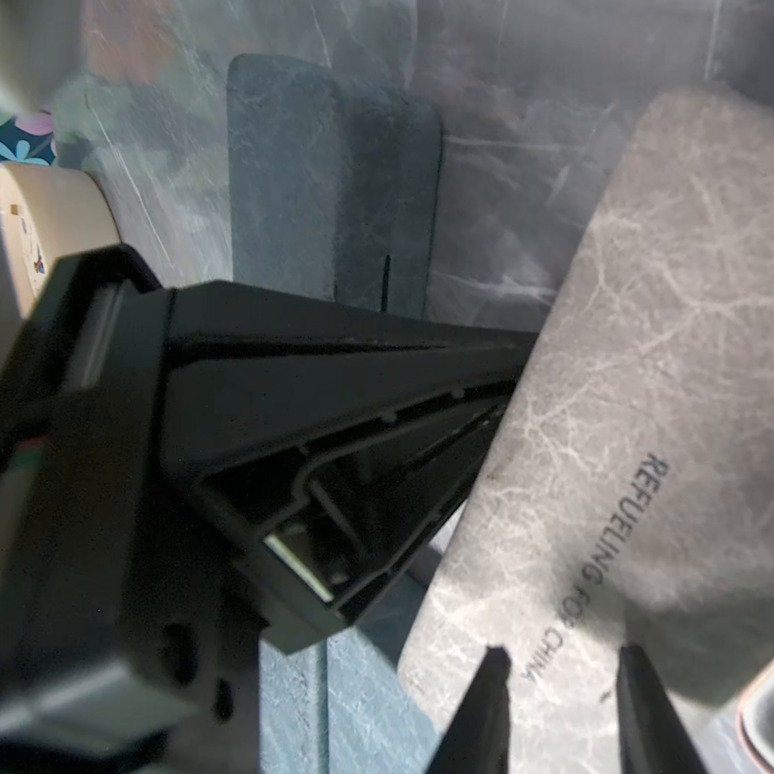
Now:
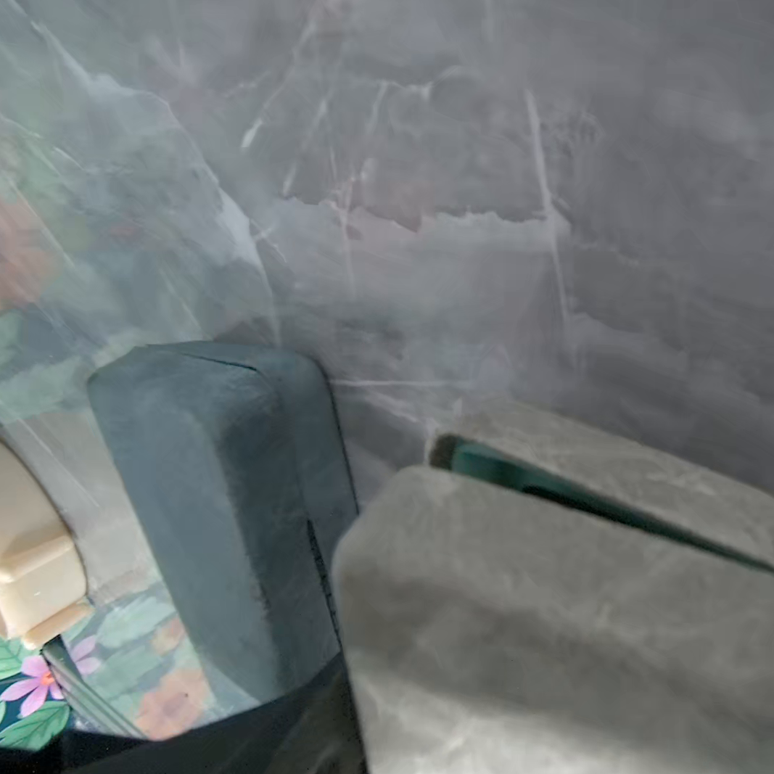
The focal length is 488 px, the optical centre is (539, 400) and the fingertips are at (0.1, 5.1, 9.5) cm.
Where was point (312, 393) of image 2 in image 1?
[428, 135]
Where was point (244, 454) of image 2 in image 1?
[362, 148]
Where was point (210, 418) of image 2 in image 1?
[346, 97]
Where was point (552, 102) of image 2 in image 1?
out of view
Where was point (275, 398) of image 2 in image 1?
[400, 115]
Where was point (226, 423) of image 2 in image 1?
[358, 109]
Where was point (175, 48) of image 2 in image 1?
out of view
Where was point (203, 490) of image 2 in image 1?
[313, 175]
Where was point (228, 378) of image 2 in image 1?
[365, 82]
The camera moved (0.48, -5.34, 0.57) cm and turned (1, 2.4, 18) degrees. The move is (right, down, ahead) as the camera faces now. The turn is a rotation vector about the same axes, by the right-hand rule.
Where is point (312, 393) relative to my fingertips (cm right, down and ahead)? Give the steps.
In image 1: (428, 135)
Lens distortion: small, but non-square pixels can throw off triangulation
Depth by eye: about 13.5 cm
Right of the camera = (x - centre x) * depth / focal length = (312 - 539) * 13.5 / 488 = -6.3 cm
Down from the camera = (y - centre y) * depth / focal length = (393 - 400) * 13.5 / 488 = -0.2 cm
Offset = (right, down, depth) - fingertips = (-6.3, -0.2, 13.5) - (0.1, 5.1, 9.5) = (-6.4, -5.3, 4.0) cm
Between the fingers? no
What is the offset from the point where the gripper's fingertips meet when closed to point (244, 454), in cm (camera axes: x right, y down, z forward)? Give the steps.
In image 1: (362, 148)
Lens distortion: small
With the camera's turn undone = (362, 148) rotated by (-1, -2.4, -18) degrees = (271, 225)
Disparity in y = 225 - 454 = -229 px
Pixels from centre = 225 - 400 = -175 px
Depth = (focal length * move down - pixels from centre * move ahead) / disparity = (488 * (-5.34) - (-175) * 0.57) / (-229) = (-2605.92 - (-99.75)) / (-229) = -2506.17 / (-229) = 10.9 cm
Right of the camera = (x - centre x) * depth / focal length = (244 - 539) * 10.9 / 488 = -6.6 cm
Down from the camera = (y - centre y) * depth / focal length = (454 - 400) * 10.9 / 488 = 1.2 cm
Offset = (right, down, depth) - fingertips = (-6.6, 1.2, 10.9) - (0.1, 5.1, 9.5) = (-6.7, -3.9, 1.4) cm
Between the fingers? no
